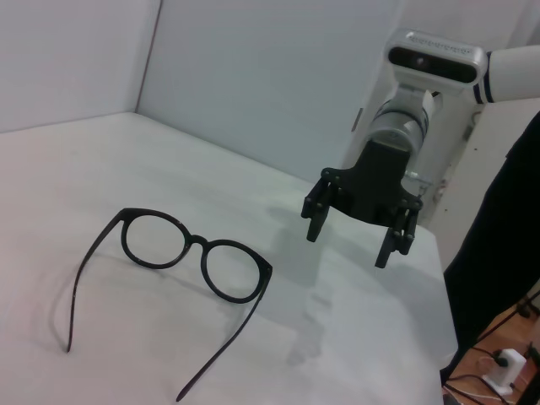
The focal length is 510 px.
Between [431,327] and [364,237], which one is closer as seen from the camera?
[431,327]

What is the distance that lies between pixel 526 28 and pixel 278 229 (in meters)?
1.584

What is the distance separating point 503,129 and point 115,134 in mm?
1445

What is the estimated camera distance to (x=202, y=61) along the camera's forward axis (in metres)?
0.894

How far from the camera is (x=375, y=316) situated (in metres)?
0.526

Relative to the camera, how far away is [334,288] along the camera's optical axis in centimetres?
55.5

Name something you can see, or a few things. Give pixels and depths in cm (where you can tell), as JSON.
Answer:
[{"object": "plug", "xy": [505, 369], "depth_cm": 164.5}, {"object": "glasses", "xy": [197, 239]}]

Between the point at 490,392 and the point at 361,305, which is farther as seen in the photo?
the point at 490,392

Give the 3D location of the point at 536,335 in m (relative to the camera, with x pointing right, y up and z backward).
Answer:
(1.079, -0.520, -2.060)

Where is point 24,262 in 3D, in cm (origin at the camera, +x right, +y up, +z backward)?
(-19.1, -4.7, -41.5)

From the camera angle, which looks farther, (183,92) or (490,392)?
(490,392)

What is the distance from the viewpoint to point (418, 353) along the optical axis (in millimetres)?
489

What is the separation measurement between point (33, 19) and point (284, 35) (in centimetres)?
38.8

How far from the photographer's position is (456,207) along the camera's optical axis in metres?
1.883

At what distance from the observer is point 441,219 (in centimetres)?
191.2

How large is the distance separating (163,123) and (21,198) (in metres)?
0.460

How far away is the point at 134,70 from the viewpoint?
892 mm

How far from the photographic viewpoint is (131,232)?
20.49 inches
